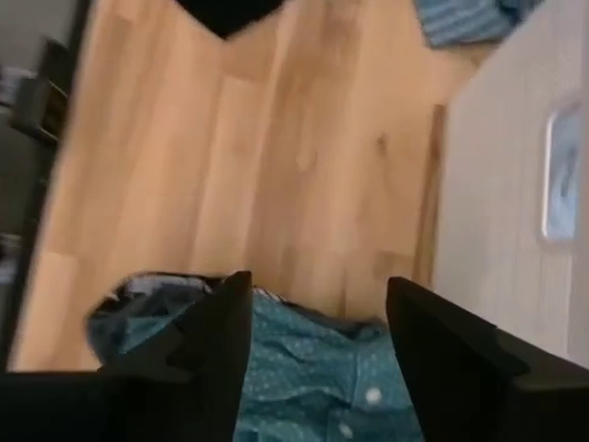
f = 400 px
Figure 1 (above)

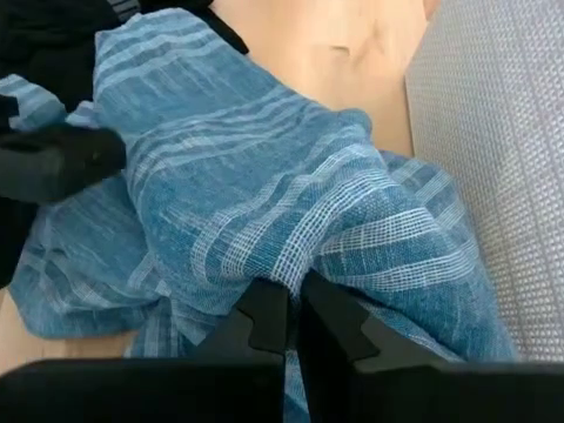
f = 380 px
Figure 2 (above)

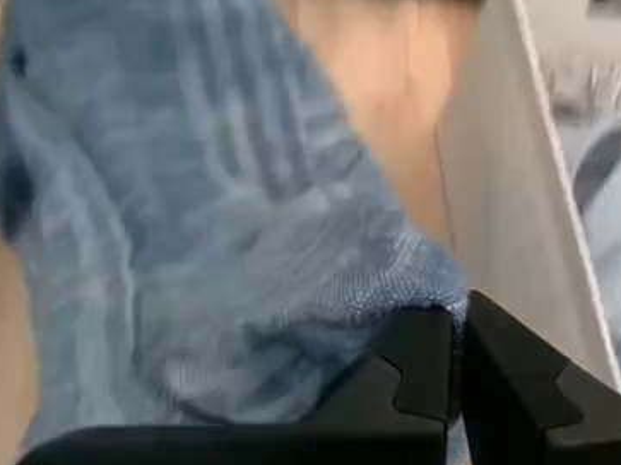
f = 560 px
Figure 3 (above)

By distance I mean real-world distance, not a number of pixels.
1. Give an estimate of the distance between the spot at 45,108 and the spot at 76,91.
14 millimeters.
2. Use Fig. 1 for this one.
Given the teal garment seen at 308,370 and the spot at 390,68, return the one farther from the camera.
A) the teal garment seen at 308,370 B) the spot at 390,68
B
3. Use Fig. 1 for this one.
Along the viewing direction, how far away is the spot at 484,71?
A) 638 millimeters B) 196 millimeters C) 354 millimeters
C
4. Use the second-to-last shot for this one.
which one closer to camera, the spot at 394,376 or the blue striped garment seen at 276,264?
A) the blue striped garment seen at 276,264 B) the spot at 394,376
B
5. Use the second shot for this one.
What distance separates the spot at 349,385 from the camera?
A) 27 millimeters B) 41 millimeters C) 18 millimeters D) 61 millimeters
D
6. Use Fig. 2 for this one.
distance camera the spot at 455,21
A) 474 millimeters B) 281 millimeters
B
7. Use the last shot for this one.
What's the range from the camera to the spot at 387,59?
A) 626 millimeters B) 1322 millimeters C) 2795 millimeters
A
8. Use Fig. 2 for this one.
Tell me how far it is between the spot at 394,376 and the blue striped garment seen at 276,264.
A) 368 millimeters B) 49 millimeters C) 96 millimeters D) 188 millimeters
B
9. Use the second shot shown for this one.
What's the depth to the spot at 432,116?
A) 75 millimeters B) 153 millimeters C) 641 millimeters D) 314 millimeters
D
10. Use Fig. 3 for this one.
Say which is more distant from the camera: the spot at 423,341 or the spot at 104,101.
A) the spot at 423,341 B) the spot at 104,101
B
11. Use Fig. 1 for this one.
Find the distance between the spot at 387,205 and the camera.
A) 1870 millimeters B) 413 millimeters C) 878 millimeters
B
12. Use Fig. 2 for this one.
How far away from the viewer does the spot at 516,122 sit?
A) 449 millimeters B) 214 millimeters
B
